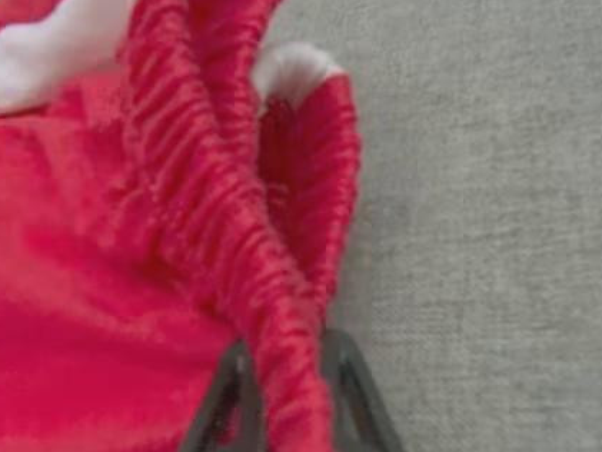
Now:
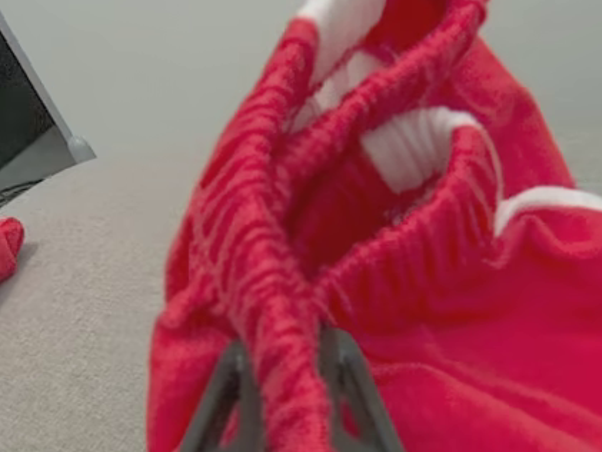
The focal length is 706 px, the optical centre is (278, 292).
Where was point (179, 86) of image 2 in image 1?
out of view
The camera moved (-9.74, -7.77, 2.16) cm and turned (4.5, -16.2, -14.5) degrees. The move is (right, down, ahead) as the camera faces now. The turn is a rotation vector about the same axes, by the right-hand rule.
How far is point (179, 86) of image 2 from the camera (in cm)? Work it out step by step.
Same point in image 1: out of view, so can't triangulate
Depth ~ 84.3 cm
